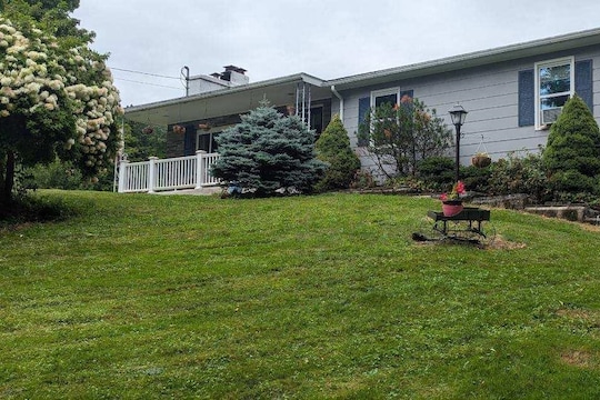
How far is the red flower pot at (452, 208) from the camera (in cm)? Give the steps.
Edge pixels: (441, 208), (463, 208)
Real span ≈ 28.7 cm
Span in pixels = 463 − 441 = 22 px
Focal length ≈ 710 px
Depth = focal length × real span / span in pixels = 710 × 28.7 / 22 = 926.2 cm
